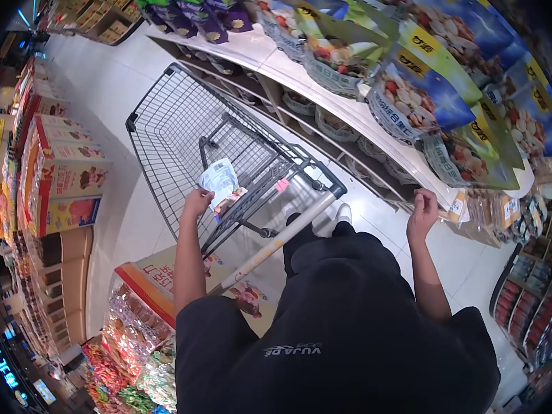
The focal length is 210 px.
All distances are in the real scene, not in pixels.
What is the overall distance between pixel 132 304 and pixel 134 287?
13.3 cm

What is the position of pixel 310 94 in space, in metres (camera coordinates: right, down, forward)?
(0.107, -0.349, 0.587)

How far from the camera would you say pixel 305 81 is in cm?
57.7

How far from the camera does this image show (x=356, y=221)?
1.339 m

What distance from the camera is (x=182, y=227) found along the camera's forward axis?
485 millimetres

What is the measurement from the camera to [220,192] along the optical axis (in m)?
0.923

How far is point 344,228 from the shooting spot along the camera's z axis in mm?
1241

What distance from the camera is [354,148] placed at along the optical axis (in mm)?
898

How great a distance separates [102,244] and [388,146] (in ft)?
8.281

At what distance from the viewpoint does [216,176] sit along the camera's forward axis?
36.82 inches

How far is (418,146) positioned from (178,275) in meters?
0.756

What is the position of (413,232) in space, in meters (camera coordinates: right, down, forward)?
(0.299, 0.055, 0.391)

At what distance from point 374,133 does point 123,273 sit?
1.108m

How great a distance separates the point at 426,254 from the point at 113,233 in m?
2.386

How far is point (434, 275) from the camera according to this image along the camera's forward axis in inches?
14.09

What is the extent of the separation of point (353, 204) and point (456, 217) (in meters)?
0.718

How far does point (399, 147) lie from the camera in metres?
0.562

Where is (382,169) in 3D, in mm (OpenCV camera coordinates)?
(493, -173, 884)
